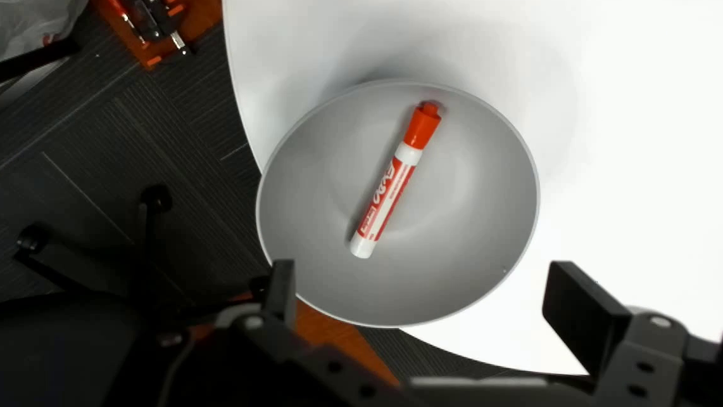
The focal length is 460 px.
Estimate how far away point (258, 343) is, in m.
0.106
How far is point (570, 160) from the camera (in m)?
0.331
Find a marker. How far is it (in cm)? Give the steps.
Location: (395, 179)
Edge pixels: (358, 256), (433, 103)
Span in pixels = sqrt((433 - 358)**2 + (256 - 103)**2) = 170 px
Real span ~ 11.7 cm
Distance from the camera = focal length * real span / span in pixels = 460 * 11.7 / 170 = 31.7 cm
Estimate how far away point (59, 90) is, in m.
1.046
